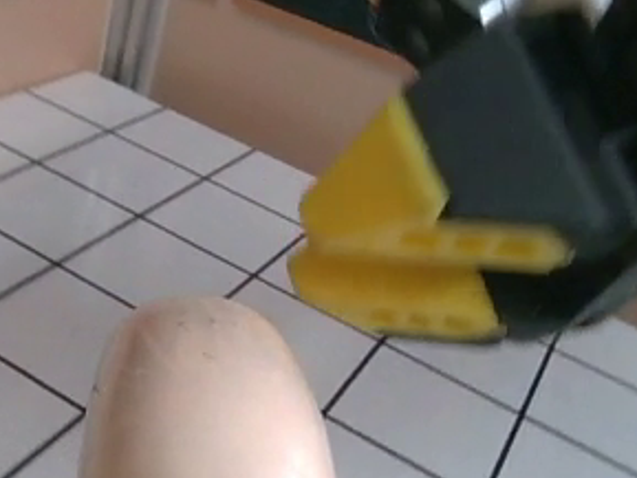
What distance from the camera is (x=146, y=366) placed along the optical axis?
70 millimetres

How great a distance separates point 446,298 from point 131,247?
377 millimetres

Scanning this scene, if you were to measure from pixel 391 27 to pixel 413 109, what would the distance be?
0.319ft

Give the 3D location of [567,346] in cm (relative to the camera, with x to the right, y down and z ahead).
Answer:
(18.0, 8.1, 67.2)

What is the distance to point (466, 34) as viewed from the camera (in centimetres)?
28.7

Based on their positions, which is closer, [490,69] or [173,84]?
[490,69]

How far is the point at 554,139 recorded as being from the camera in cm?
21.8

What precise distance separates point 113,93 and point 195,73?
9.7 cm

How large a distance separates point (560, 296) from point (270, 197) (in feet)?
1.585

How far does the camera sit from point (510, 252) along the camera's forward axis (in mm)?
226

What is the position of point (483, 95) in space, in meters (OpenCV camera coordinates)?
(0.039, -0.034, 0.222)

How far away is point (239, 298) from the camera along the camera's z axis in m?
0.592

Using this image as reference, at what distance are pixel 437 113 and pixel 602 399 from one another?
0.457 metres

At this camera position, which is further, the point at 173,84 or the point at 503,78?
the point at 173,84

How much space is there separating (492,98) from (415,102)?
0.018 metres

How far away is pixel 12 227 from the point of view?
0.580 meters

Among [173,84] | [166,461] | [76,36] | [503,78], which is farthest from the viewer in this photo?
[173,84]

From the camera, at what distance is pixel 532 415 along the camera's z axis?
581 millimetres

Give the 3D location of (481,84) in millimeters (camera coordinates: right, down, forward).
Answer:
(38, -37, 223)

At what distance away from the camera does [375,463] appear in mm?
493

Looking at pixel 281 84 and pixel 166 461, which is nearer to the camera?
pixel 166 461

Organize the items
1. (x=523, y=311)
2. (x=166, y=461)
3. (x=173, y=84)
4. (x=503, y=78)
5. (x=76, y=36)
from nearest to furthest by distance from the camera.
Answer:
1. (x=166, y=461)
2. (x=503, y=78)
3. (x=523, y=311)
4. (x=76, y=36)
5. (x=173, y=84)

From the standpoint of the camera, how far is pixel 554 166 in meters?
0.215
